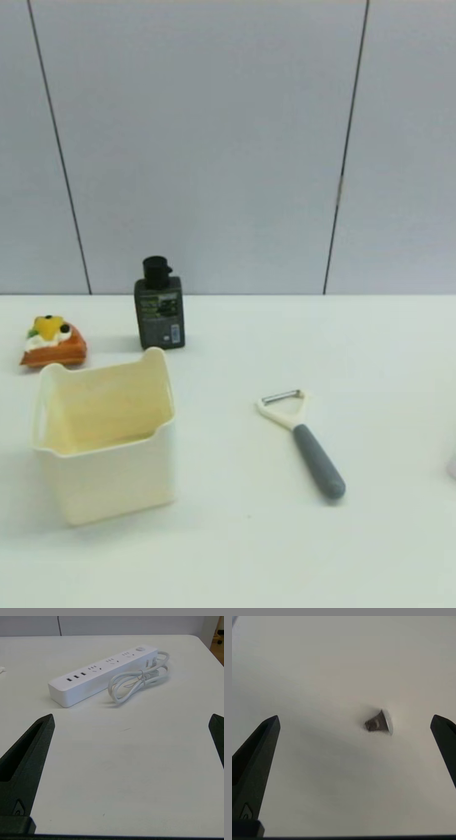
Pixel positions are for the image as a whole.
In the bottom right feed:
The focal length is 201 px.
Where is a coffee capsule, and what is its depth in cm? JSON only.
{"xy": [378, 723], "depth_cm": 23.3}
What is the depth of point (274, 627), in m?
0.259
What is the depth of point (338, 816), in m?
0.258
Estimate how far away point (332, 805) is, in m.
0.258
